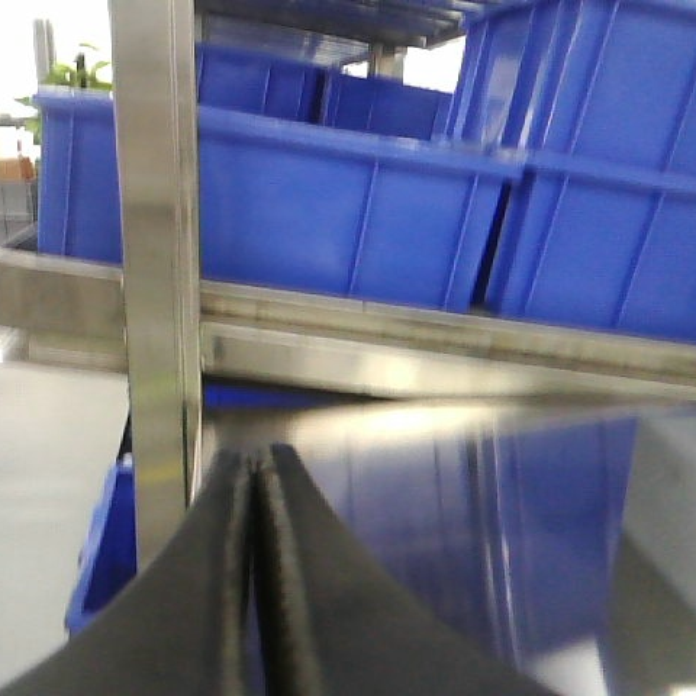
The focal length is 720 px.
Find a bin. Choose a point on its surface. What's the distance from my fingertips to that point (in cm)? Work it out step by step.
Where the fingertips would meet: pixel (254, 497), depth ≈ 12.0 cm
Bin: pixel (622, 250), depth ≈ 72.6 cm
Ahead = object depth - fingertip depth = 72.6 - 12.0 = 60.6 cm
Right of the fingertips ≈ 37.0 cm
Down from the fingertips ≈ -9.9 cm
Distance = sqrt(ahead^2 + right^2 + down^2) = sqrt(60.6^2 + 37.0^2 + (-9.9)^2) = 71.7 cm
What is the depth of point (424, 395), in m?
0.670
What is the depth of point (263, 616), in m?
0.114
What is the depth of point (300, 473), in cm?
10.4
